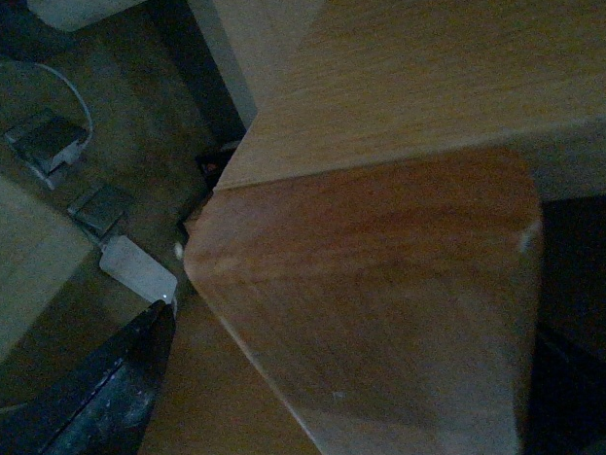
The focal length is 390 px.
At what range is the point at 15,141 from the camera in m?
0.614

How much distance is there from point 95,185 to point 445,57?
807 millimetres

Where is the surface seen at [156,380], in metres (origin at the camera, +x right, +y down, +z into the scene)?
(-0.035, 0.036, 0.090)

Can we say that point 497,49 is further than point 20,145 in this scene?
No

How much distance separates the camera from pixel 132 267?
0.832m

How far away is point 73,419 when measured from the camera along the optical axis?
2.50 inches

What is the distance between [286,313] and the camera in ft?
0.197

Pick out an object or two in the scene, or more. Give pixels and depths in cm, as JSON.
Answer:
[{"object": "white power adapter", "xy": [138, 269], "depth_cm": 84.7}]

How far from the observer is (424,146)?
61 millimetres

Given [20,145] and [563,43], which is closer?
[563,43]

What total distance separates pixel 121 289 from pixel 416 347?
0.857 m

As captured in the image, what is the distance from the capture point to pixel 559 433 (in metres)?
0.077

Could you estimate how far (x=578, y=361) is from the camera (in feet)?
0.248

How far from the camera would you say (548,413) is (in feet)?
0.260

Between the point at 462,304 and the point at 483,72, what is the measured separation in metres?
0.045

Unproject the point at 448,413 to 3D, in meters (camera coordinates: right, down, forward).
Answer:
(0.027, 0.034, 0.070)

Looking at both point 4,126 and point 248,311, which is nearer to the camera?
point 248,311

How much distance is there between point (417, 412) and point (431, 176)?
4.6 cm
